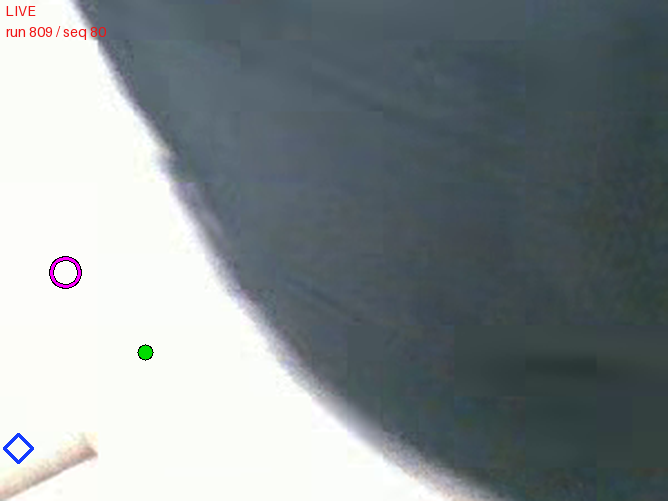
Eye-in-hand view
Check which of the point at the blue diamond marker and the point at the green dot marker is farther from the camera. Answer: The point at the blue diamond marker, by depth.
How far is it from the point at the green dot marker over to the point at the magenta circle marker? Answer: Somewhere around 13.6 centimeters.
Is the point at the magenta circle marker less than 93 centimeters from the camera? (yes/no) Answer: yes
